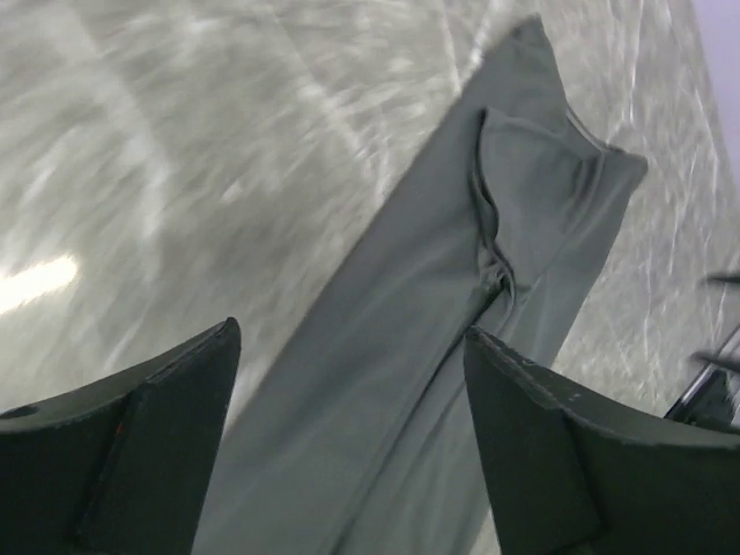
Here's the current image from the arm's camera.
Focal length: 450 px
Prompt: Do you think the spot at pixel 94,204 or the spot at pixel 106,415 is closer to the camera?
Response: spot at pixel 106,415

Prompt: Work out how far the spot at pixel 734,214 is from the camera's viewpoint. (in cm)
Response: 58.7

Prompt: What distance separates the spot at pixel 304,461 from the camera in cm?
Response: 29.9

